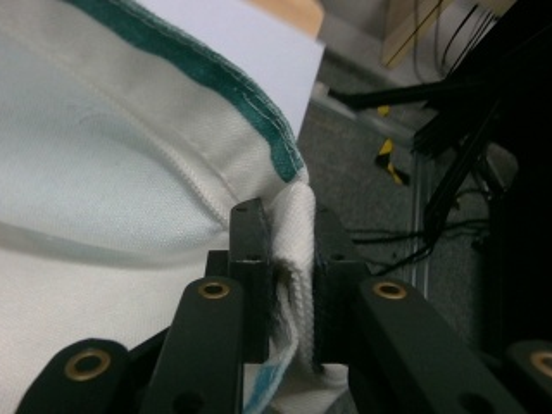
Q1. The spot at pixel column 218, row 145 or the spot at pixel column 468, row 307, which one's closer?
(A) the spot at pixel column 468, row 307 (B) the spot at pixel column 218, row 145
A1. (B)

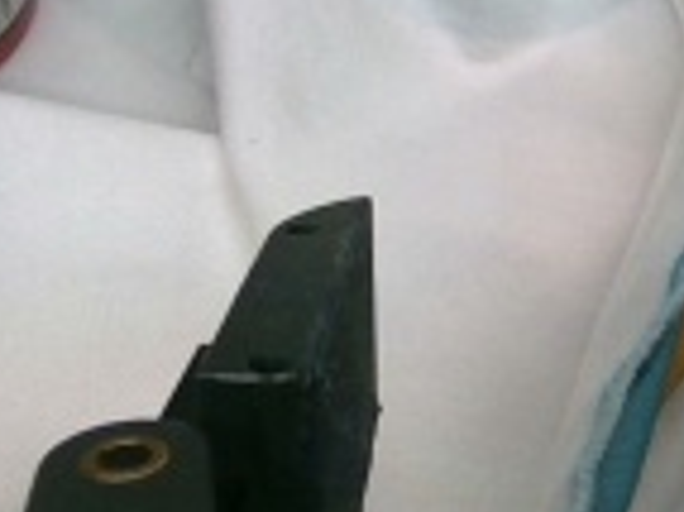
Q2. The spot at pixel column 174, row 98 or the spot at pixel column 160, row 399, which one's closer?
(A) the spot at pixel column 160, row 399 (B) the spot at pixel column 174, row 98
A2. (A)

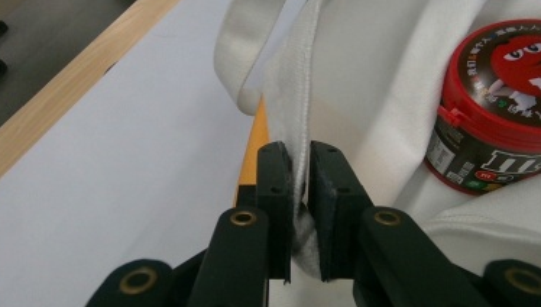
Q3. The can at pixel column 511, row 107 or the bag at pixel column 384, row 100, which one's closer?
(A) the can (B) the bag
A3. (A)

